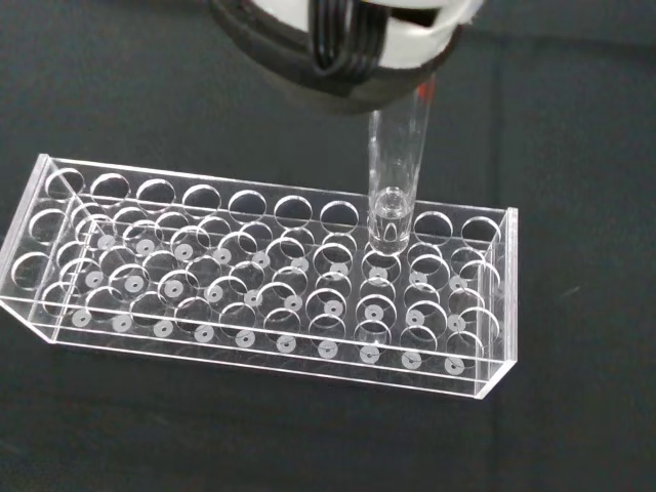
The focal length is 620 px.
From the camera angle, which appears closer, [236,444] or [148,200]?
[236,444]

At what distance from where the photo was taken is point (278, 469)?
0.335 metres

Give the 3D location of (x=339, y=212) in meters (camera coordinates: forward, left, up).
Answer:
(0.401, -0.006, 0.022)

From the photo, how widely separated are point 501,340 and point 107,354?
0.721 ft

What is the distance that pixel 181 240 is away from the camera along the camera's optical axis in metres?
0.391

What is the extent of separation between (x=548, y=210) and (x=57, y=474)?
32.7 cm

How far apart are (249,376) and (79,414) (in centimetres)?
9.4

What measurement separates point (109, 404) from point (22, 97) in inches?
9.21

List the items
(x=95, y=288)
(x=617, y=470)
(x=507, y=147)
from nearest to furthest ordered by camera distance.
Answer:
1. (x=617, y=470)
2. (x=95, y=288)
3. (x=507, y=147)

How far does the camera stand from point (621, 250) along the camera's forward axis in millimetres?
392

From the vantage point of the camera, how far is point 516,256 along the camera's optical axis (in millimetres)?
306

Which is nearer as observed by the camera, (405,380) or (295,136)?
(405,380)

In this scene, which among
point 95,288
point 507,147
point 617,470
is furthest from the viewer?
point 507,147

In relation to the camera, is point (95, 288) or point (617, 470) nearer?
point (617, 470)

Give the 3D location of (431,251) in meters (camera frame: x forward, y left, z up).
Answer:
(0.389, -0.062, -0.003)

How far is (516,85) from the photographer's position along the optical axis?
1.476 feet

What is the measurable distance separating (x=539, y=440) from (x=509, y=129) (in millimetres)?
207

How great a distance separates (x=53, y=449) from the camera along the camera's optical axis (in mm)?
340

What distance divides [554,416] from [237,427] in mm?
174

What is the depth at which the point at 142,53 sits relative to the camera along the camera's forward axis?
46.2 cm

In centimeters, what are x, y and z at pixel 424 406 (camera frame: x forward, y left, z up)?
(35.0, -5.2, -8.9)

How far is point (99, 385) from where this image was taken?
0.355 m

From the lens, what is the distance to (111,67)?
1.497 feet
